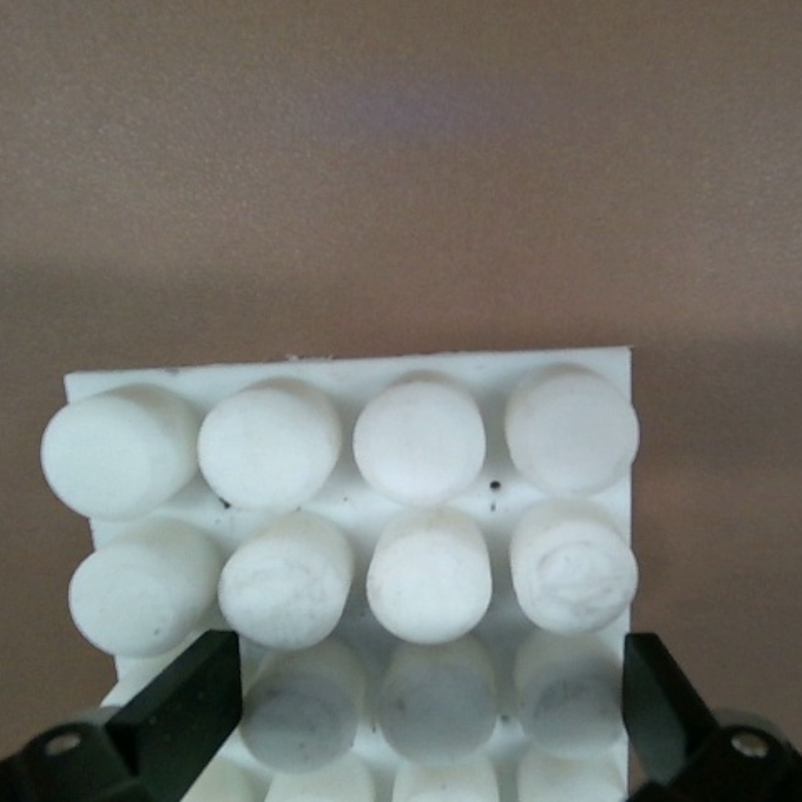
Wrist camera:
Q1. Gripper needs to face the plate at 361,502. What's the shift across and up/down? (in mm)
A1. 17 mm left, then 38 mm up.

